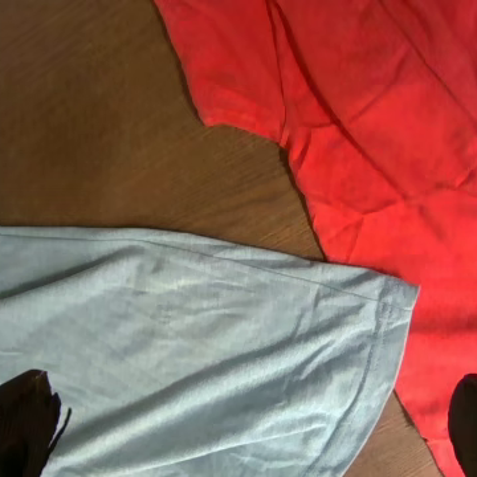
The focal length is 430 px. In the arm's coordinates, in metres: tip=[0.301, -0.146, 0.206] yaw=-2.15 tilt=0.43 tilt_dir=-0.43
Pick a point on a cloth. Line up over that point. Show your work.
Cloth: at (472, 118)
Where the gripper would land: (273, 285)
Offset right in the picture ≈ 0.133 m
Offset up in the picture ≈ 0.114 m
Picture right, in the arm's axes = (cos(yaw), sin(yaw)) = (cos(-2.15), sin(-2.15)) = (-0.547, -0.837)
Picture up, in the arm's axes = (-sin(yaw), cos(yaw)) = (0.837, -0.547)
Move = offset right × picture right + offset up × picture up = 0.133 × (-0.547, -0.837) + 0.114 × (0.837, -0.547) = (0.023, -0.174) m
Goal = tip + move = (0.301, -0.146) + (0.023, -0.174) = (0.324, -0.320) m
Distance to move = √(0.023² + (-0.174)²) = 0.176 m
Lined up before moving (within 0.02 m)? 0.176 ≥ 0.02, so no
